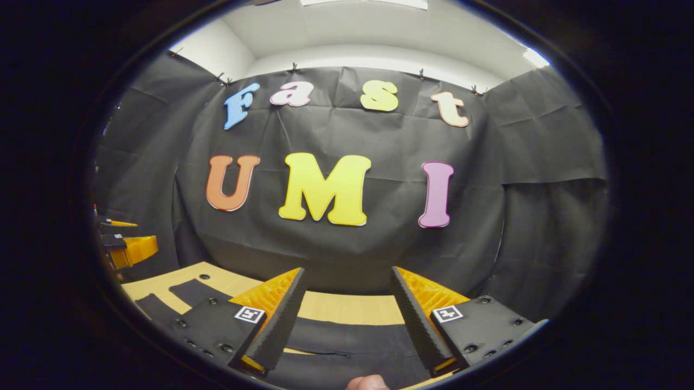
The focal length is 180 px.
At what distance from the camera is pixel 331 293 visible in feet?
2.10

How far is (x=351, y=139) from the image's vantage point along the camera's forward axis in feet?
2.27

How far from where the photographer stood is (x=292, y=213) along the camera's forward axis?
0.67 metres

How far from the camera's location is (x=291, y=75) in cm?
72.8

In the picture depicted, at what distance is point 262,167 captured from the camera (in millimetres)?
674

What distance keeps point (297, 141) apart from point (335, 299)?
2.481ft

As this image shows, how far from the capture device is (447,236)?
2.190 feet

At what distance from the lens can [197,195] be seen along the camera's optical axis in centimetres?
64.1

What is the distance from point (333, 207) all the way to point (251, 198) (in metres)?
0.36

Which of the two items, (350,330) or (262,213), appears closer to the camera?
(350,330)

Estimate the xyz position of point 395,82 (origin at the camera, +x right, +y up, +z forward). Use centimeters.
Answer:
(27.4, 76.9, 76.5)

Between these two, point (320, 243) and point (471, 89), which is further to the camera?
point (471, 89)

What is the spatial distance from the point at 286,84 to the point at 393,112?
60.0 centimetres

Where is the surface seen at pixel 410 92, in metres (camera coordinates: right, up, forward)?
(0.351, 0.680, 0.758)

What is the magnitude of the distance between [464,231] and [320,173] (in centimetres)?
71.5

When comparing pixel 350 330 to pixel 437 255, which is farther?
pixel 437 255

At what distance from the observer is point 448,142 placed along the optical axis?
70.4 cm

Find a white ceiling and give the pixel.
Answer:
[347,32]
